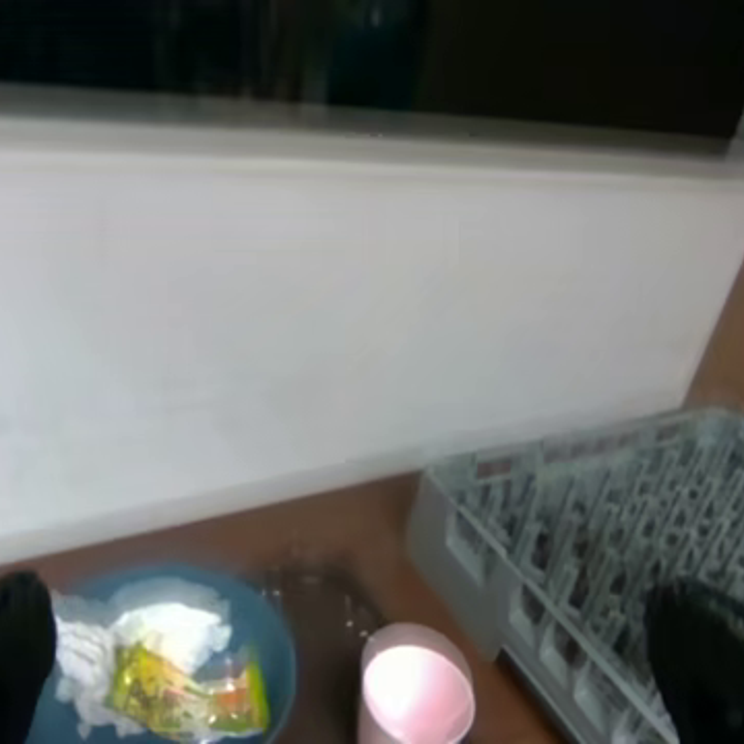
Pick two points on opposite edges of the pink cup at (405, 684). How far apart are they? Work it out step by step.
Actual span ≈ 7.4 cm
Endpoints: (362, 684), (470, 684)
Span in the image = 470 − 362 = 108 px
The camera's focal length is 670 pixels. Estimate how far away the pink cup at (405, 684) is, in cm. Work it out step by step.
Depth = focal length × actual span / span in the image = 670 × 7.4 / 108 = 45.9 cm
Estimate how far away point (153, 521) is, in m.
0.662
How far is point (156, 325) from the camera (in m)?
0.565
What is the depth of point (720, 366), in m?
1.019
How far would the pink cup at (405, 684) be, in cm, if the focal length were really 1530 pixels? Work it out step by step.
Depth = focal length × actual span / span in the image = 1530 × 7.4 / 108 = 104.8 cm
